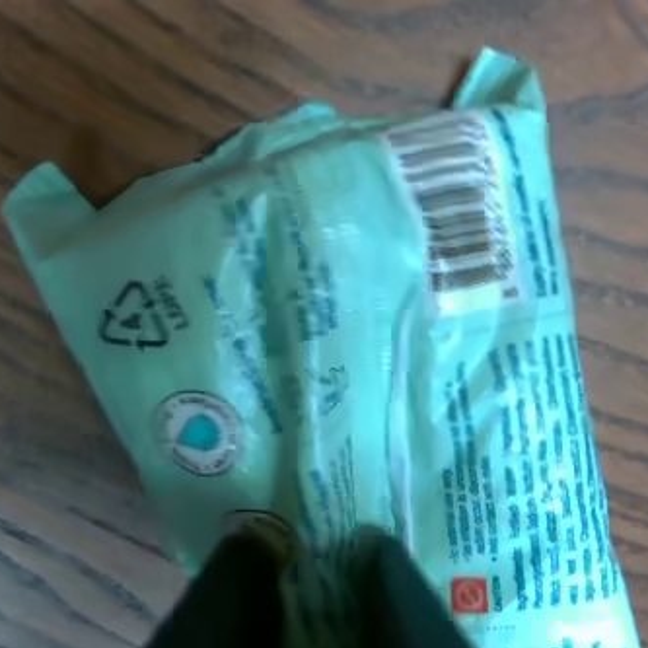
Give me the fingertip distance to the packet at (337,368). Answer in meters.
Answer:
Around 0.035 meters
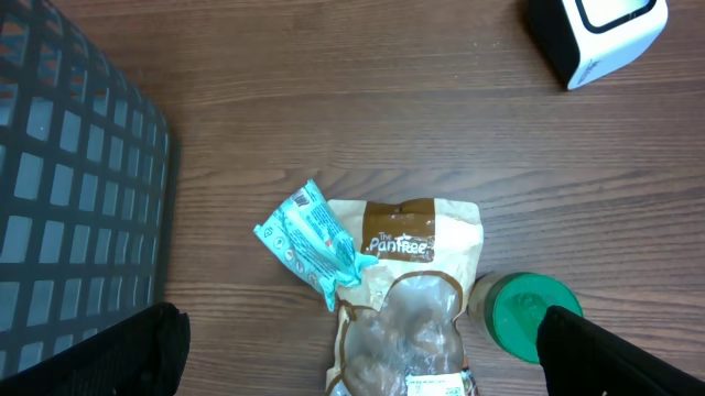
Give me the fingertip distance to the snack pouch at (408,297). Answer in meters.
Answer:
Around 0.246 meters
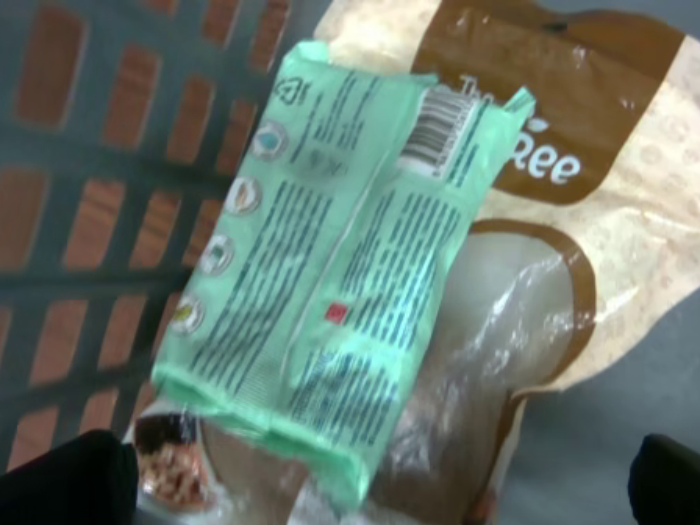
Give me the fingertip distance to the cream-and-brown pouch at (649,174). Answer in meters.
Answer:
Around 0.108 meters
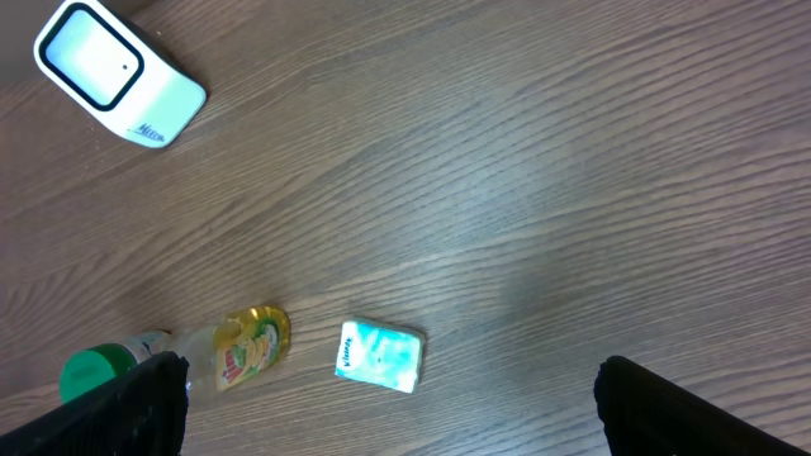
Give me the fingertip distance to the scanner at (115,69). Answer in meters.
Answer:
Around 0.443 meters
